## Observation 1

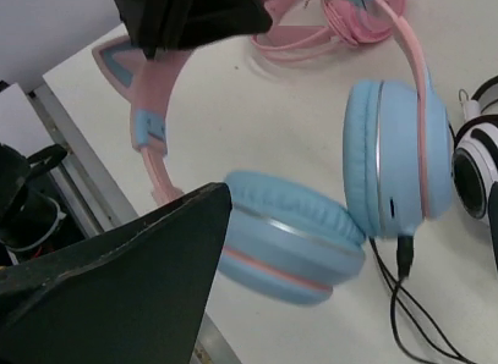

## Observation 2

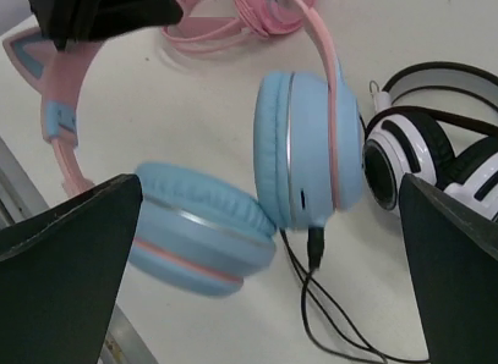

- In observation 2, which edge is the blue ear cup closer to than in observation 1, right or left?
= left
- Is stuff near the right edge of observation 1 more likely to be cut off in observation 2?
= no
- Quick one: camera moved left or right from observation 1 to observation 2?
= right
